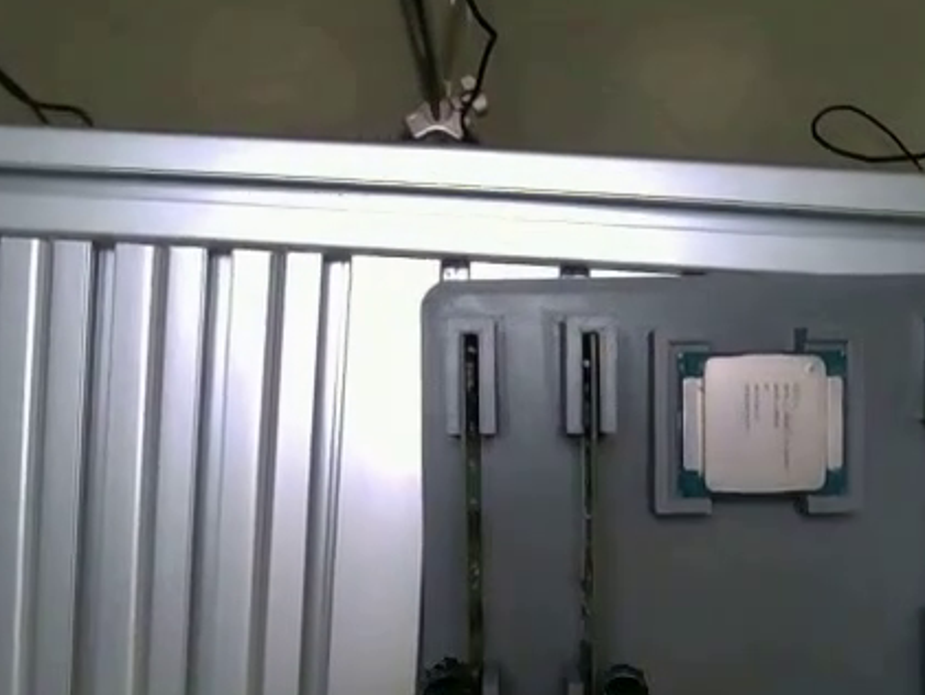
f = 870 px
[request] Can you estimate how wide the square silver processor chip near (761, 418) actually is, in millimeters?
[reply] 48
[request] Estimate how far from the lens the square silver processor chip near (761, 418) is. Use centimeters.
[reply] 26.3
